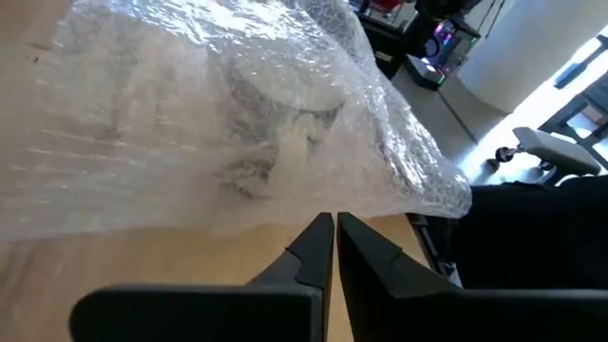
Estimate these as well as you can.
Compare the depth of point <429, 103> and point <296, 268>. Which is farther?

point <429, 103>

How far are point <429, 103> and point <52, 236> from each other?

around 283.1cm

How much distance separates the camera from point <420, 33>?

around 69.7cm

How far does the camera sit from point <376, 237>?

around 8.2cm

